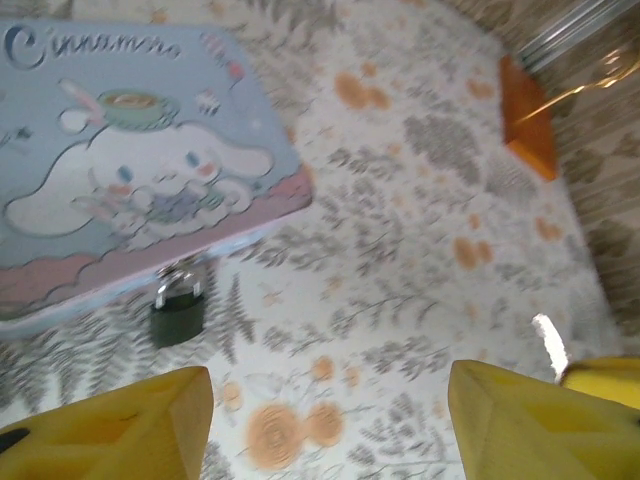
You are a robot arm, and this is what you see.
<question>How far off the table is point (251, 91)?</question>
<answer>approximately 3.0 inches</answer>
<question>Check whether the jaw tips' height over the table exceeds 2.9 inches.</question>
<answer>yep</answer>
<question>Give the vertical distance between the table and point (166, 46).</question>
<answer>approximately 3.0 inches</answer>
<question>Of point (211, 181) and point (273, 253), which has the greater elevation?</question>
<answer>point (211, 181)</answer>
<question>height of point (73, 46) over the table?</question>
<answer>approximately 3.0 inches</answer>
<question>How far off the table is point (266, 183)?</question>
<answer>approximately 2.9 inches</answer>
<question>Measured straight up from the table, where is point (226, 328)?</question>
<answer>approximately 0.0 inches</answer>
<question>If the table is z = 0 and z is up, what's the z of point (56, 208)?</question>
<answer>approximately 3.0 inches</answer>
